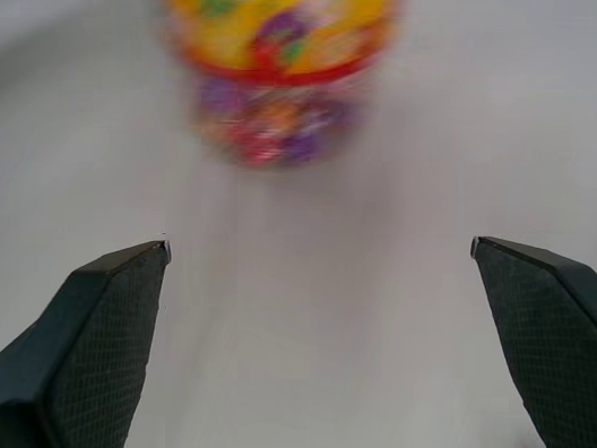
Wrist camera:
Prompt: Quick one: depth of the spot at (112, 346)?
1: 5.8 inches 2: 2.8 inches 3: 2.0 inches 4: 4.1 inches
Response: 2

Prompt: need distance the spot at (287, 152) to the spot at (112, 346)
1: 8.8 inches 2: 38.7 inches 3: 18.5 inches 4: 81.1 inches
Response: 1

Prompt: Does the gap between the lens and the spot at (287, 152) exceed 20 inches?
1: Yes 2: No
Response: 2

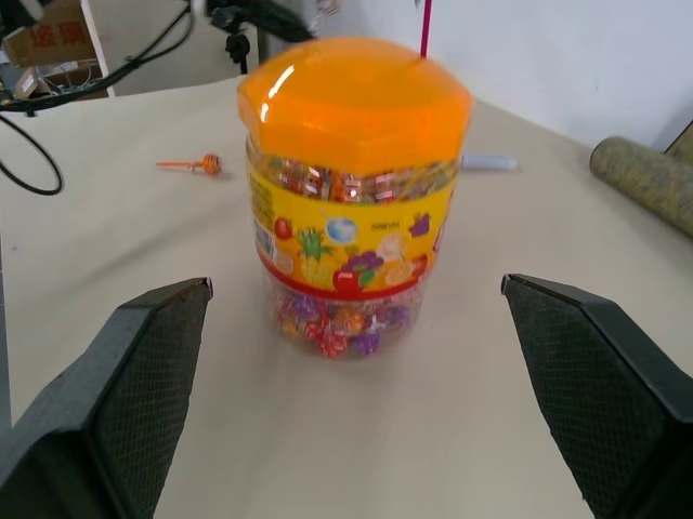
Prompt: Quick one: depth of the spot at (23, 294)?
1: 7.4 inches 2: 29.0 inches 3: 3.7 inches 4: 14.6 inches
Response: 4

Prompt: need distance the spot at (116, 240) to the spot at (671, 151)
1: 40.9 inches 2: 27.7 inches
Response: 2

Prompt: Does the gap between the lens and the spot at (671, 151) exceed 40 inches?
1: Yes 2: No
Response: 2

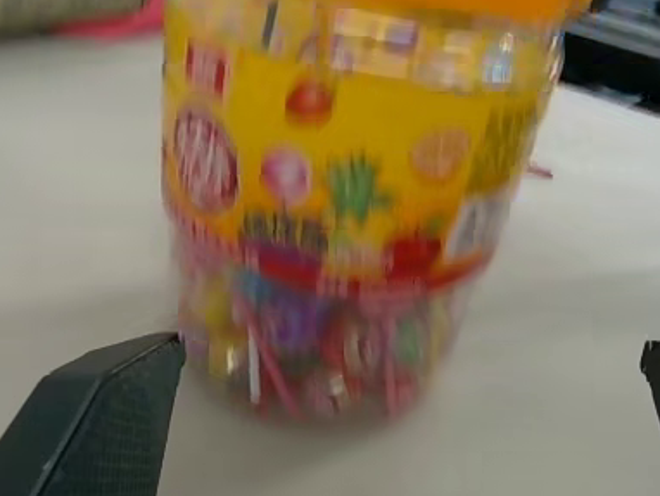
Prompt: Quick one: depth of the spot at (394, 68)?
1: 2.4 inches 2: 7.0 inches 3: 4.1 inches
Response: 2

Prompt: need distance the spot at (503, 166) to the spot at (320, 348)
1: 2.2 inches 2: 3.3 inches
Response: 2

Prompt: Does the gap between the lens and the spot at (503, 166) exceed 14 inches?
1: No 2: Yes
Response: 1

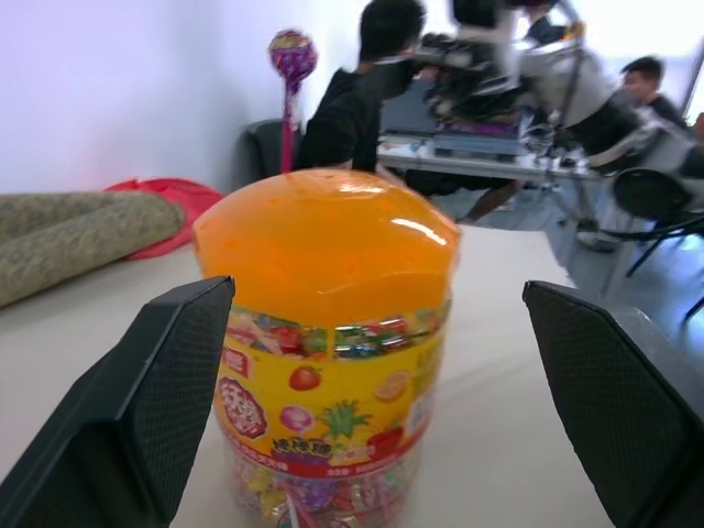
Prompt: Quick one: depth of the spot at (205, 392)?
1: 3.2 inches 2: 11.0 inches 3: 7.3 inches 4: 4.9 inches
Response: 1

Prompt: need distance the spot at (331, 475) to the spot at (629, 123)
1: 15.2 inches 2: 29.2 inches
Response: 1

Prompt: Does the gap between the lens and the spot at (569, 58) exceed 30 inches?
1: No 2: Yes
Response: 1

